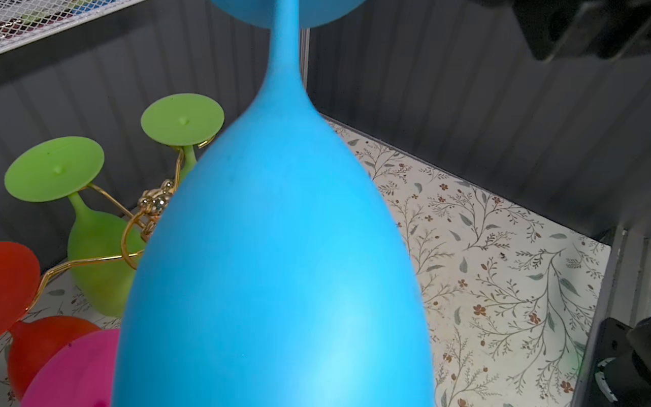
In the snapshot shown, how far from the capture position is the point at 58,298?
0.481 metres

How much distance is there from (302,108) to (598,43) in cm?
8.4

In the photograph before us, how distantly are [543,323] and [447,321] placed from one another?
0.463 ft

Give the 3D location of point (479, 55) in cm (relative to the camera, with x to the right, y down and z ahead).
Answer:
(26.6, -24.4, 69.4)

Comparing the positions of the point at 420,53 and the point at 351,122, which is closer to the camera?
the point at 420,53

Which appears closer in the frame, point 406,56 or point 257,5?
point 257,5

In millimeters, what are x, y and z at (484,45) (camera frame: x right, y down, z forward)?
(267, -255, 680)

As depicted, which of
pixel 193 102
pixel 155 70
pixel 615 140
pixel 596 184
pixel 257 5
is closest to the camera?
pixel 257 5

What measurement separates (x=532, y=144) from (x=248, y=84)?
0.589m

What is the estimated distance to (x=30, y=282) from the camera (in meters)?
0.185

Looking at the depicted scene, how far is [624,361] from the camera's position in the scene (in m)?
0.484

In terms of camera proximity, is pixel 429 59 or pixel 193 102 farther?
pixel 429 59

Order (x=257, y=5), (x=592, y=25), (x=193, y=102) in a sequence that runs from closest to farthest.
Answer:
(x=592, y=25) → (x=257, y=5) → (x=193, y=102)

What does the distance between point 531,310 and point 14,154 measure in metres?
0.797

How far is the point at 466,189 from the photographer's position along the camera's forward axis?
746mm

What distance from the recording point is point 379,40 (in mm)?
774

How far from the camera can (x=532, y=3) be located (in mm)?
116

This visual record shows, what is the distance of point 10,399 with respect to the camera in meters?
0.380

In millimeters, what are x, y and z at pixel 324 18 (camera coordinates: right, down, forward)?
(-2, -70, 146)

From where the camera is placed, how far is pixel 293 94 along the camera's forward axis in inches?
3.39

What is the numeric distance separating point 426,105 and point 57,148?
704 millimetres

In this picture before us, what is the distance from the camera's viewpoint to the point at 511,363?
1.690 ft

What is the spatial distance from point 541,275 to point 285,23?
653mm
